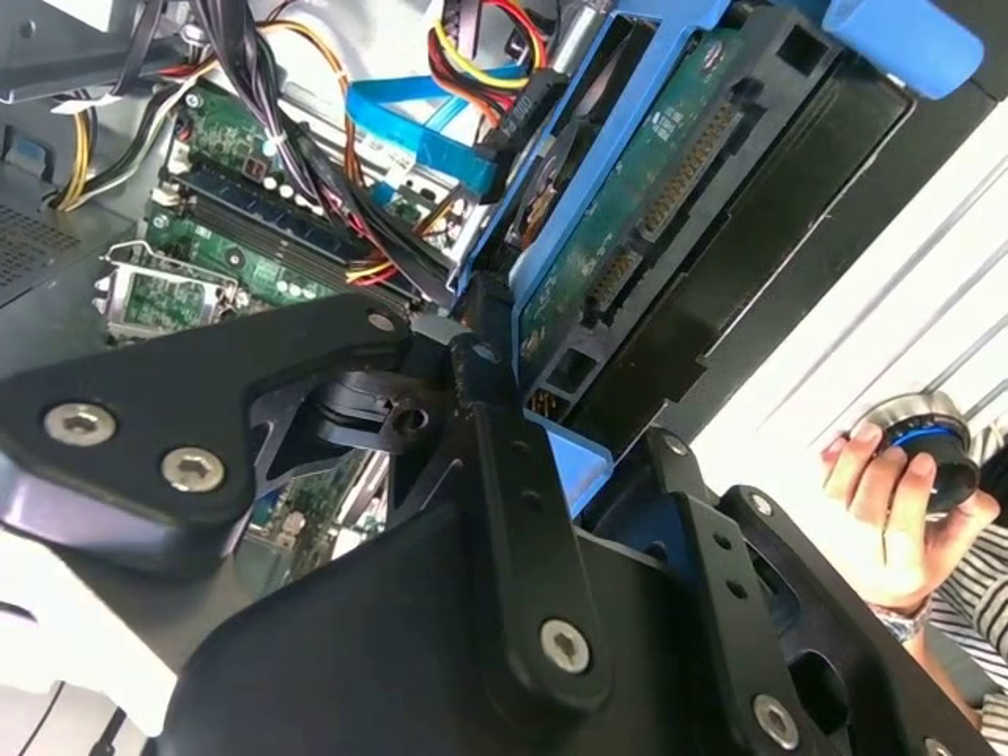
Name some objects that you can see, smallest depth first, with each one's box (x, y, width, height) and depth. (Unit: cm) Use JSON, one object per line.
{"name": "blue flat cable", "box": [346, 66, 175, 129], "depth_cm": 15.8}
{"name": "green computer motherboard", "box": [99, 83, 266, 500], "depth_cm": 35.1}
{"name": "metal wristwatch", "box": [869, 597, 63, 46], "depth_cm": 45.6}

